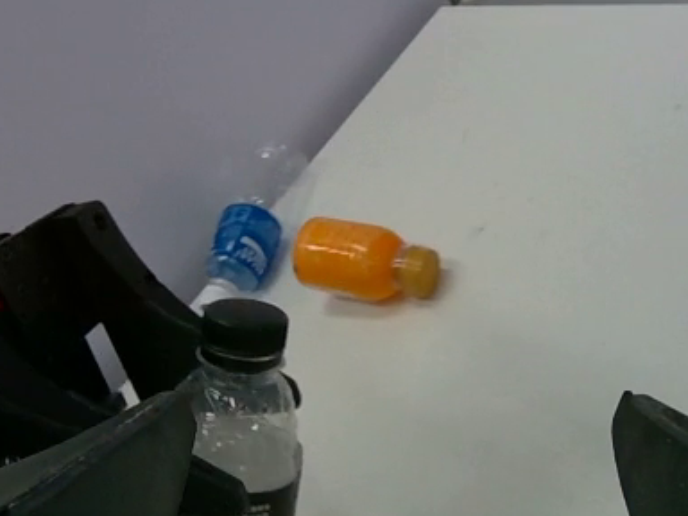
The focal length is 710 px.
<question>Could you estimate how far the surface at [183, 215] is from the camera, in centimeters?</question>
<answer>Around 78.0 centimeters</answer>
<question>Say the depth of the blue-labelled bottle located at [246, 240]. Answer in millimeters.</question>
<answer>Around 694 millimeters</answer>
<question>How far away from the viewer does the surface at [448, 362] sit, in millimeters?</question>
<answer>Around 522 millimeters</answer>
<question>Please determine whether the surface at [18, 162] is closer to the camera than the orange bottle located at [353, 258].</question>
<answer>No</answer>
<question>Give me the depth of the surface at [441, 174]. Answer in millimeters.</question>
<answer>Around 669 millimeters</answer>
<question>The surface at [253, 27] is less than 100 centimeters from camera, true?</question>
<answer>Yes</answer>
